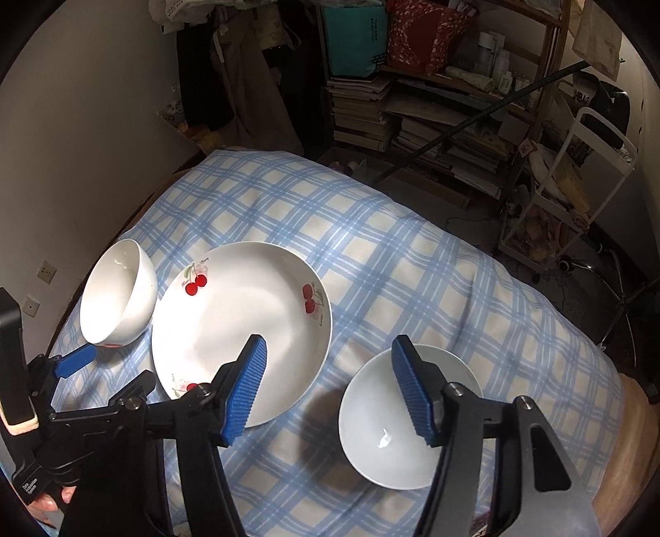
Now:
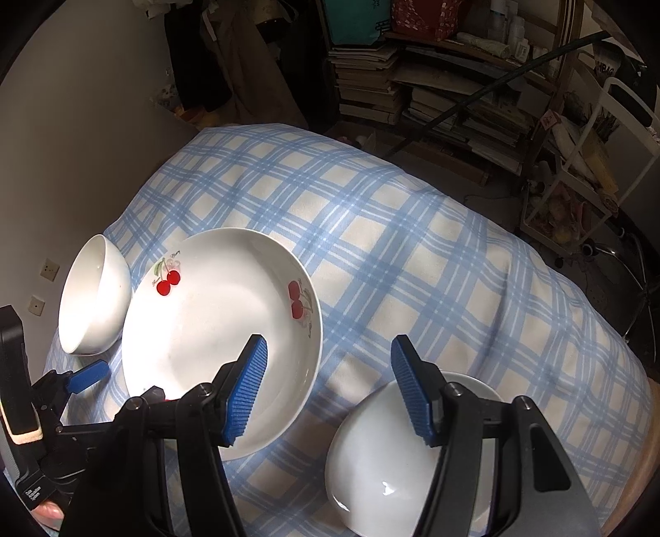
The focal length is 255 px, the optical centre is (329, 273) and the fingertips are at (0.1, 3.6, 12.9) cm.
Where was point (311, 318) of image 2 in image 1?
[322, 312]
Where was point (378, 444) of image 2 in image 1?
[375, 405]
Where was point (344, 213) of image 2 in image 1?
[345, 234]
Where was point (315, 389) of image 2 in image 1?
[325, 367]
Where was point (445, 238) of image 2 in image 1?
[423, 254]
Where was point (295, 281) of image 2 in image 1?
[309, 284]
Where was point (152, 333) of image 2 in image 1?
[179, 327]
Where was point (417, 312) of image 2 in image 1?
[401, 309]
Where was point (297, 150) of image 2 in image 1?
[304, 180]
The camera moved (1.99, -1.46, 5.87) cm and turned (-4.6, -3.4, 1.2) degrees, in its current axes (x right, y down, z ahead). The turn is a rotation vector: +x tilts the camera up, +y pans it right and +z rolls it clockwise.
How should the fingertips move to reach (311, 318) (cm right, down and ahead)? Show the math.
Match in image 1: (322, 312)
Lens distortion: small
Corrected for the turn = (322, 312) rotated by (4.6, 3.4, -1.2) degrees = (338, 291)
Shift in x = 338 - 311 = 27 px
Pixels from centre = 338 - 329 = 9 px
Depth = (focal length * move right - pixels from centre * move ahead) / shift = (255 * 1.99 - 9 * 5.87) / 27 = (507.45 - 52.83) / 27 = 454.62 / 27 = 16.8 cm
Right of the camera = (x - centre x) * depth / focal length = (311 - 329) * 16.8 / 255 = -1.2 cm
Down from the camera = (y - centre y) * depth / focal length = (318 - 273) * 16.8 / 255 = 3.0 cm
Offset = (right, down, depth) - fingertips = (-1.2, 3.0, 16.8) - (0.1, 3.6, 12.9) = (-1.3, -0.6, 3.9) cm
Between the fingers? no
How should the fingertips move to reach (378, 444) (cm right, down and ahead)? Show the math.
Match in image 1: (375, 405)
Lens distortion: too large to triangulate
Depth by eye ≈ 12.4 cm
Right of the camera ≈ 2.9 cm
Down from the camera ≈ 10.0 cm
Offset = (right, down, depth) - fingertips = (2.9, 10.0, 12.4) - (0.1, 3.6, 12.9) = (2.8, 6.4, -0.5) cm
Between the fingers? no
